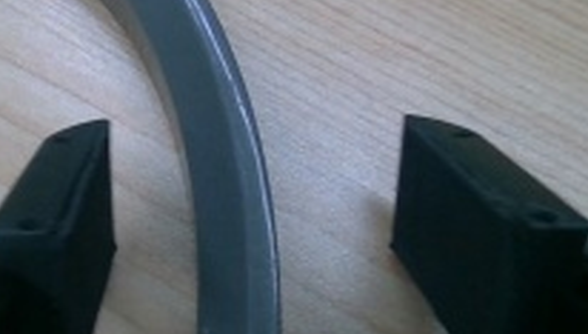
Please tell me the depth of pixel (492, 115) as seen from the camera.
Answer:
Pixel (492, 115) sits about 13 cm away.
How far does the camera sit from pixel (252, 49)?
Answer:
It's about 13 cm away.
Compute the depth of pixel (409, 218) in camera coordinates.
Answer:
It's 10 cm away.
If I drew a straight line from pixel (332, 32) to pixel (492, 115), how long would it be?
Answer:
4 cm
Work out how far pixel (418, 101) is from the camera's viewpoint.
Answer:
Pixel (418, 101) sits about 13 cm away.
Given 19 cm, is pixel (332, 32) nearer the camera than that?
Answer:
Yep
